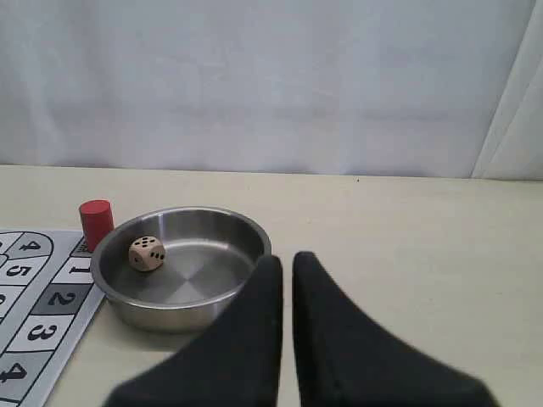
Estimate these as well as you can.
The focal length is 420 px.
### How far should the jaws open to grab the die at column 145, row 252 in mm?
39

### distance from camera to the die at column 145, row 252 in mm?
453

